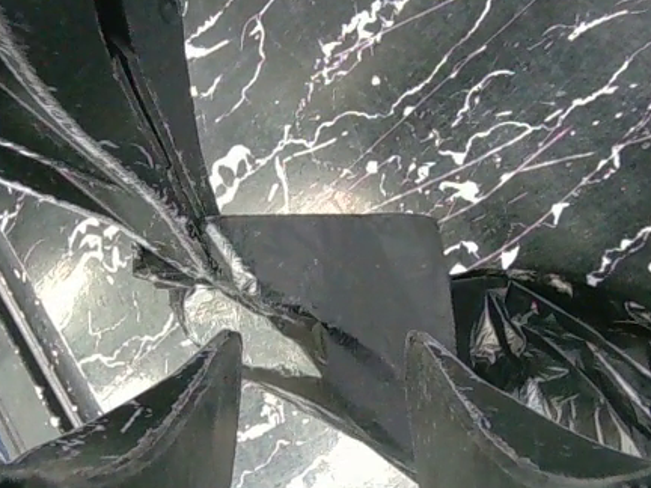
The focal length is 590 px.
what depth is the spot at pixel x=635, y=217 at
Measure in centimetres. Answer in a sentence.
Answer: From the lens, the spot at pixel x=635, y=217 is about 28.2 centimetres away.
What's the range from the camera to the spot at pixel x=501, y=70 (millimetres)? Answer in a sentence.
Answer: The spot at pixel x=501, y=70 has a depth from the camera of 311 millimetres.
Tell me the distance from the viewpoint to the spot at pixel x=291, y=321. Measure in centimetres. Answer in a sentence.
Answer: The spot at pixel x=291, y=321 has a depth from the camera of 15.6 centimetres.
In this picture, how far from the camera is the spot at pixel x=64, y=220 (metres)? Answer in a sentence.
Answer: The camera is separated from the spot at pixel x=64, y=220 by 0.436 metres.
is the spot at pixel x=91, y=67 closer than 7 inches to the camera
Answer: yes
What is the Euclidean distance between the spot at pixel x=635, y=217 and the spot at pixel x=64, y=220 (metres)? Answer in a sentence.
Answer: The Euclidean distance from the spot at pixel x=635, y=217 to the spot at pixel x=64, y=220 measures 0.374 metres.
